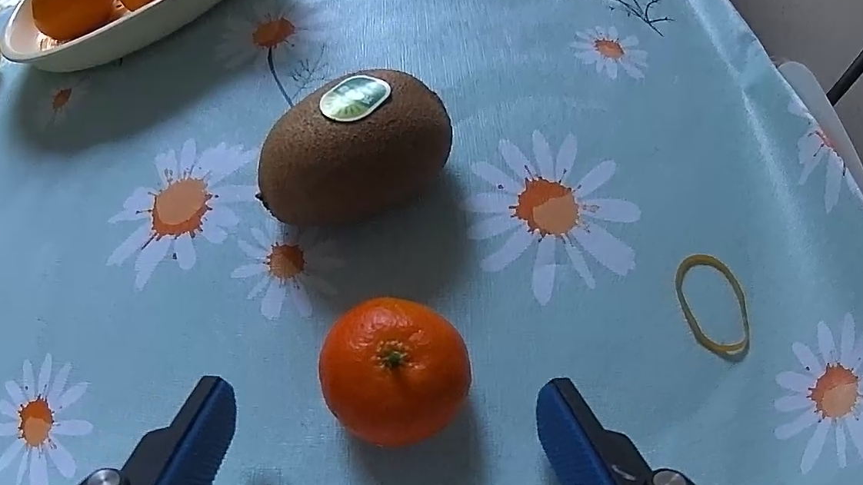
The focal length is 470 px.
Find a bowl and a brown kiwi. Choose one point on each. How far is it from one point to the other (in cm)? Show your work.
Bowl: pixel (167, 15), depth ≈ 19.2 cm
Brown kiwi: pixel (354, 147), depth ≈ 13.1 cm
Difference across the image ≈ 13.2 cm
Depth difference = 19.2 - 13.1 = 6.1 cm
Straight-line distance = √(difference across the image² + depth difference²) = √(13.2² + 6.1²) = 14.5 cm
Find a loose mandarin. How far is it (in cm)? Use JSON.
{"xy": [394, 369], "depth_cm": 10.8}
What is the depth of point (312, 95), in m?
0.144
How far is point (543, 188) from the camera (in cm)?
15.9
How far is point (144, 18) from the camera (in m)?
0.183
